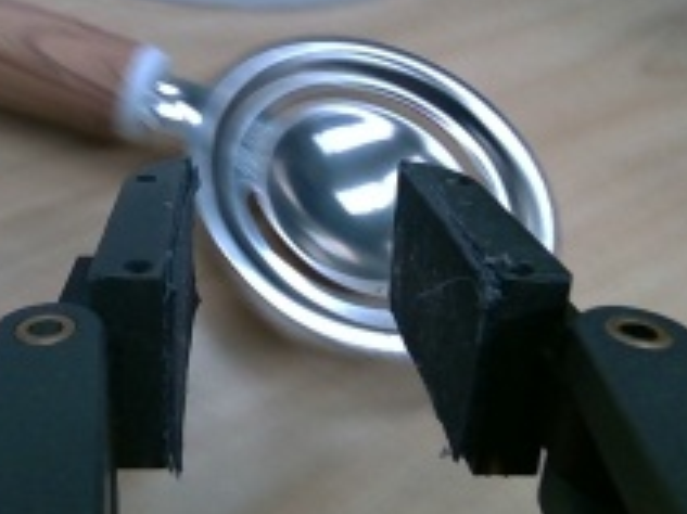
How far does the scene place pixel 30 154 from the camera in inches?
5.06

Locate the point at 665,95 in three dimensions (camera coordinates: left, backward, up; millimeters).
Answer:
(-87, -208, 45)

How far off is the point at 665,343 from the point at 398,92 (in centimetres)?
9.0

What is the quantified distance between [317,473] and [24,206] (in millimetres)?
70

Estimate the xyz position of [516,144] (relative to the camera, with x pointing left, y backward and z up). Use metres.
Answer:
(-0.034, -0.149, 0.023)

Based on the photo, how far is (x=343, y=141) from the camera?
143mm

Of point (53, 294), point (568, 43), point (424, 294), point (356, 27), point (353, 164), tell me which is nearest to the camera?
point (424, 294)

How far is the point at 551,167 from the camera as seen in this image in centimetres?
17.7

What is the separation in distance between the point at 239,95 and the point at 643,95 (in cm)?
12.1

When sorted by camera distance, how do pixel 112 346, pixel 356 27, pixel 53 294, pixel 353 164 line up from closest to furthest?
pixel 112 346, pixel 53 294, pixel 353 164, pixel 356 27

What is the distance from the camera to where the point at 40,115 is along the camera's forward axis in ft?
0.414

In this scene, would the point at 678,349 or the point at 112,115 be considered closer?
the point at 678,349

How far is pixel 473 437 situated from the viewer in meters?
0.085

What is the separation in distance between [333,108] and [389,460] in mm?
70

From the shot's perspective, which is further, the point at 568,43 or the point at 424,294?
the point at 568,43

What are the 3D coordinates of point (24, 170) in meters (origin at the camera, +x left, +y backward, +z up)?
(0.061, -0.127, 0.016)

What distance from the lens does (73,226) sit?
0.125m

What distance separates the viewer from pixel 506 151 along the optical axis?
0.488 feet

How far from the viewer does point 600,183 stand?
18.0cm

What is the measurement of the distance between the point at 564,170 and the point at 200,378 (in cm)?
10.5

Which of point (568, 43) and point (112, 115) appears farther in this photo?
point (568, 43)

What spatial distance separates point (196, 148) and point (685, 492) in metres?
0.097

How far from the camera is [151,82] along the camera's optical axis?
4.94 inches
